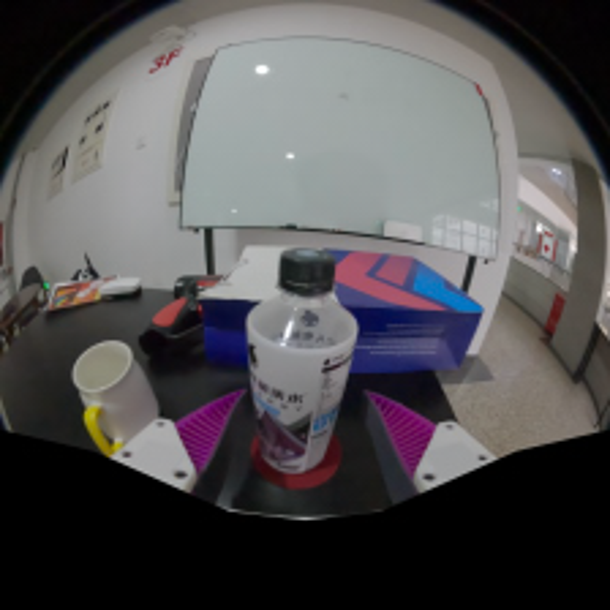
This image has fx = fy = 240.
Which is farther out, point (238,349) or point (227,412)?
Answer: Point (238,349).
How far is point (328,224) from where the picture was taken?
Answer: 73.0 centimeters.
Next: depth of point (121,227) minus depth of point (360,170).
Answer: 51.4 centimeters.
